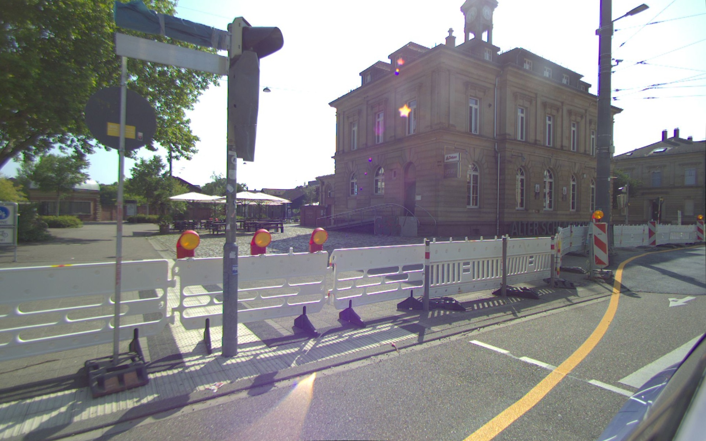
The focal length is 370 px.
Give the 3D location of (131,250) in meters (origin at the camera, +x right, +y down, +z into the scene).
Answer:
(-8.75, 1.33, 14.69)

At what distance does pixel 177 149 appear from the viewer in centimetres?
2645

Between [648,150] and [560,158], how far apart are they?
127ft

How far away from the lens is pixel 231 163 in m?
3.96

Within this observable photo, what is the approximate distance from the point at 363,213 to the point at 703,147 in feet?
160

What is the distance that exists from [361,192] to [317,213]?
339 inches

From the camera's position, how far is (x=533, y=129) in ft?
80.1

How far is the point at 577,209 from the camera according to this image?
27.3m

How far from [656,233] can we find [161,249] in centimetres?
2155

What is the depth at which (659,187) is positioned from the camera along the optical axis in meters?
50.6

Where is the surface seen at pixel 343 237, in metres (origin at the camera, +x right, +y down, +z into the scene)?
(-0.24, 1.12, 19.71)

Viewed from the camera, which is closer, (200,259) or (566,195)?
(200,259)

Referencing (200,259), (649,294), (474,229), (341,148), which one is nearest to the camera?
(200,259)

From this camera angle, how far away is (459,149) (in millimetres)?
21242

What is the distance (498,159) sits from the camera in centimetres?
2362

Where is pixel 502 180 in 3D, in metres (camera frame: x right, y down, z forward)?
(9.73, -2.16, 23.05)

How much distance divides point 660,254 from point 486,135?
11.6 metres

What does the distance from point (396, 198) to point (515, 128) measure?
28.5 feet

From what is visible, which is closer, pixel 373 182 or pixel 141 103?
pixel 141 103

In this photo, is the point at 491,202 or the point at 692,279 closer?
the point at 692,279

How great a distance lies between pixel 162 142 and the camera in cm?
2758

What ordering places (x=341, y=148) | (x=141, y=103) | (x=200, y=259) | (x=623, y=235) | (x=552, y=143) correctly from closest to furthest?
(x=141, y=103)
(x=200, y=259)
(x=623, y=235)
(x=552, y=143)
(x=341, y=148)

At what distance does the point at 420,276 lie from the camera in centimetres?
879
